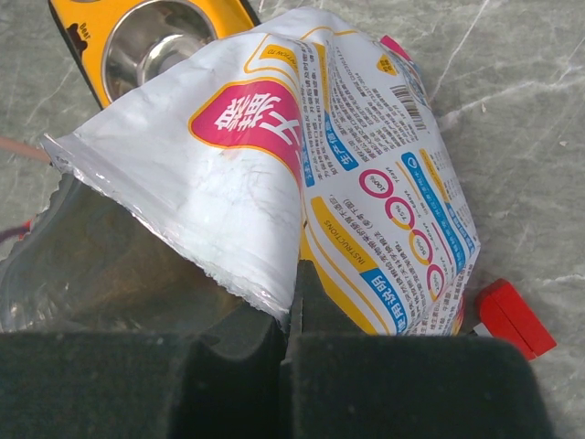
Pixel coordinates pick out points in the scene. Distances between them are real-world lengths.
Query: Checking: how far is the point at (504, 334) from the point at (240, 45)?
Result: 30.9 cm.
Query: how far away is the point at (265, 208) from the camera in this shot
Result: 12.3 cm.
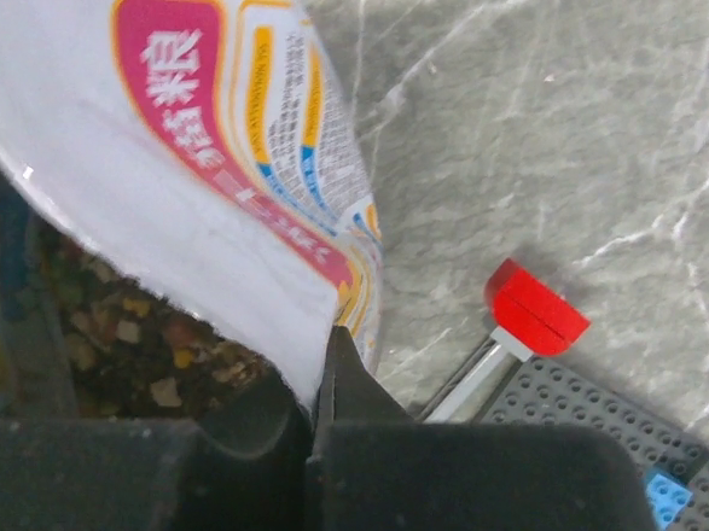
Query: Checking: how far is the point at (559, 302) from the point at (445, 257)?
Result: 8.3 cm.
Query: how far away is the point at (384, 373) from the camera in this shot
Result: 40.0 cm.
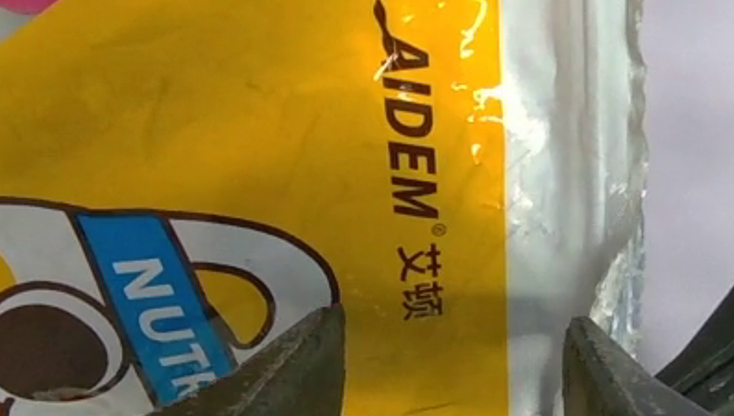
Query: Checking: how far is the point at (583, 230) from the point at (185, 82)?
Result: 7.0 cm.
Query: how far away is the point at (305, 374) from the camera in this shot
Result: 12.5 cm.
